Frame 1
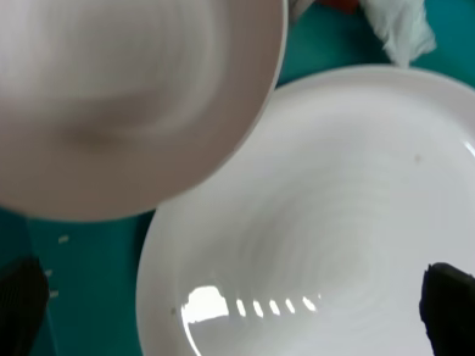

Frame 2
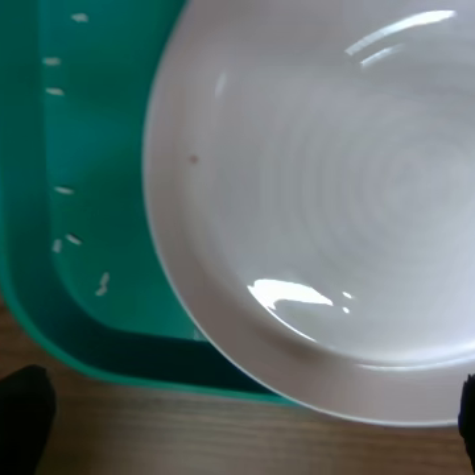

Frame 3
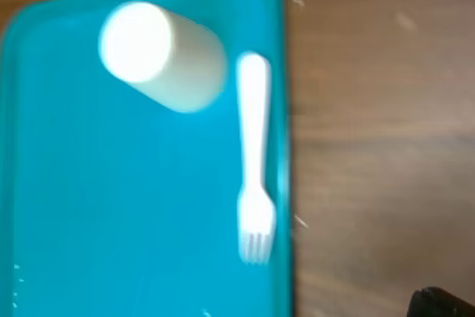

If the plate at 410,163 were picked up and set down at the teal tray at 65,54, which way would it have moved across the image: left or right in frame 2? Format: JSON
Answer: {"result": "left"}
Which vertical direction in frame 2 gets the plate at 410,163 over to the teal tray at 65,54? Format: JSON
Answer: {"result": "up"}
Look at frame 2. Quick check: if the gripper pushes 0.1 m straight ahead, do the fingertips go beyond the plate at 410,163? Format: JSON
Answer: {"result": true}
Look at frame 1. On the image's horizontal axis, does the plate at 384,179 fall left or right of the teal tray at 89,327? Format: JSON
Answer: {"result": "right"}
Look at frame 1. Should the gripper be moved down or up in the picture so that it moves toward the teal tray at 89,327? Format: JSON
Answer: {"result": "down"}
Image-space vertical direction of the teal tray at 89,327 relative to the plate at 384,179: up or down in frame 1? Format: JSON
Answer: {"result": "down"}
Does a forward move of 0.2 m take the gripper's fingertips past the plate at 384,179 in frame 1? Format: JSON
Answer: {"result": true}
